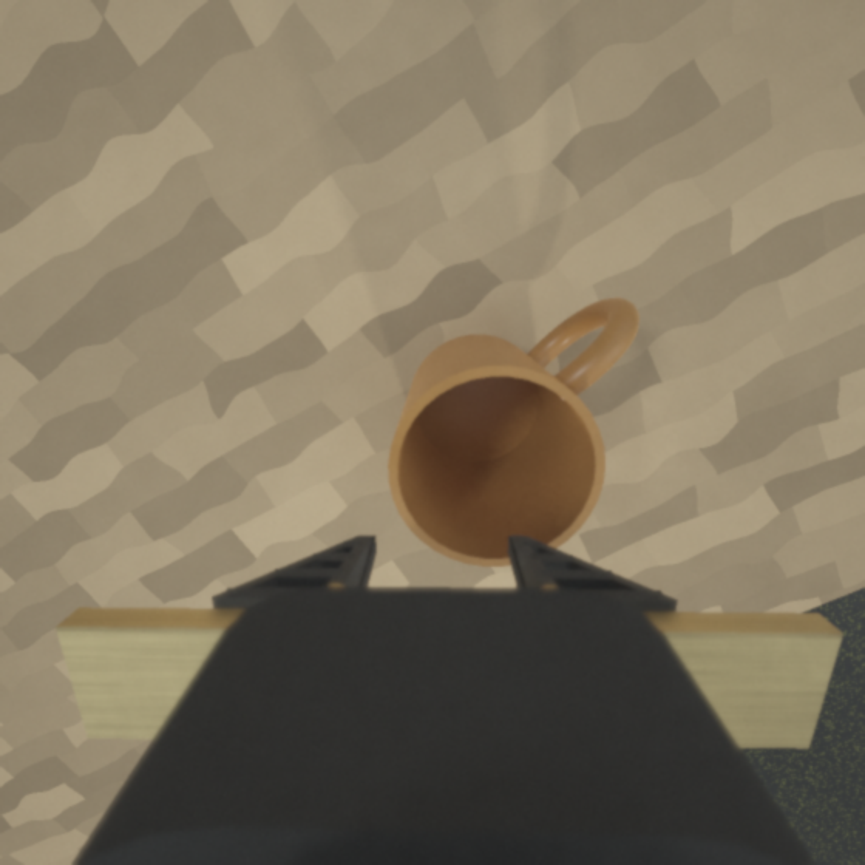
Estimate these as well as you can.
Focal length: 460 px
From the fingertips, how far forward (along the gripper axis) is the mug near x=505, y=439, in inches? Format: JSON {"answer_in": 4}
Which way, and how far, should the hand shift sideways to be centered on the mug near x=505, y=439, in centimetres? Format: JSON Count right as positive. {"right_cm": 3}
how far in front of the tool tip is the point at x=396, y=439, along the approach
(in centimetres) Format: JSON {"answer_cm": 2}
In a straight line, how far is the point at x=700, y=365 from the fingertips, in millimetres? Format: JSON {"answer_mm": 172}
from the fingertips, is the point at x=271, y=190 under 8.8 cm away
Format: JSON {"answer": false}
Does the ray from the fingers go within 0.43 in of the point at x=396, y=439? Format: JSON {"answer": false}
